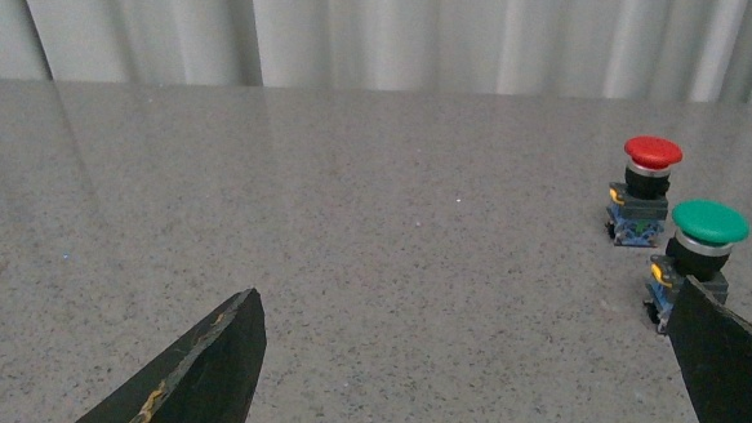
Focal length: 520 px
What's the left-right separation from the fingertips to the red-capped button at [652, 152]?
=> 15.5 cm right
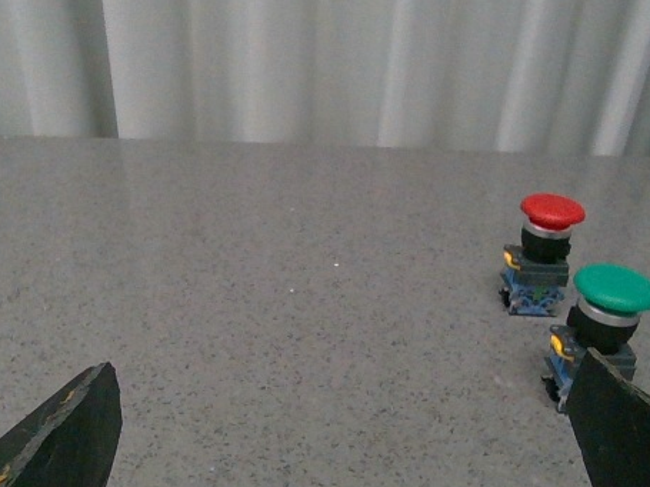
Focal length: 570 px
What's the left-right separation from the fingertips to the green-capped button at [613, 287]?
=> 15.1 cm right
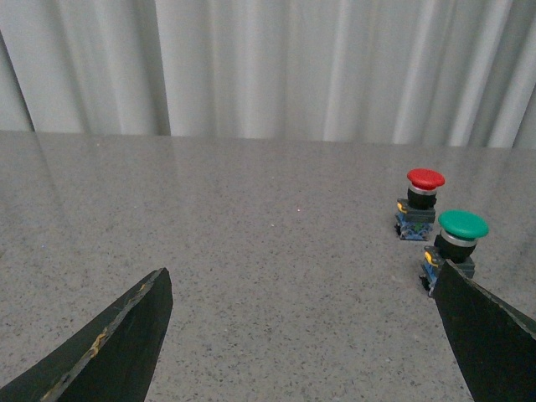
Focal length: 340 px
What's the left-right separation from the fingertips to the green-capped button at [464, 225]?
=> 15.3 cm right
